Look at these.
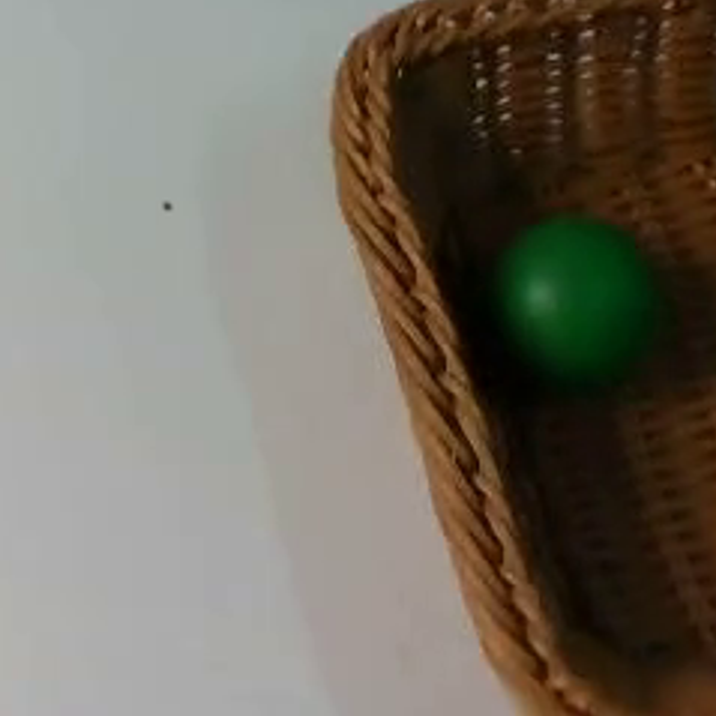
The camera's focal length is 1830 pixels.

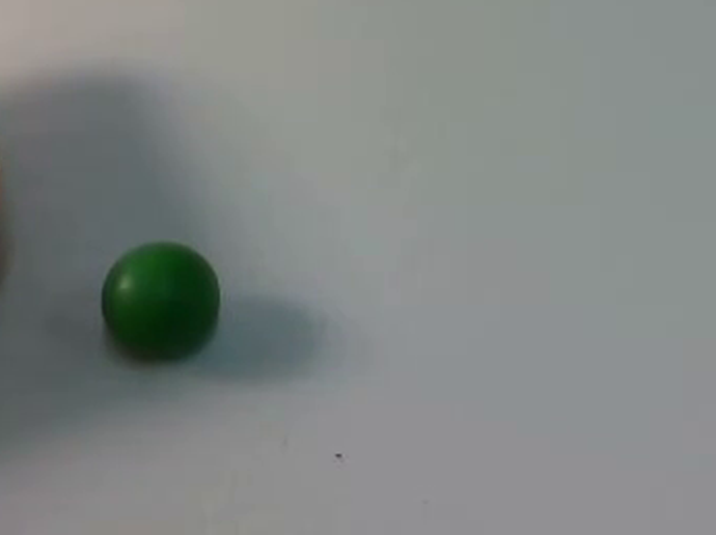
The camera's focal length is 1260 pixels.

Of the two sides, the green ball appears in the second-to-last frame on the right.
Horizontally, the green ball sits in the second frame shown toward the left.
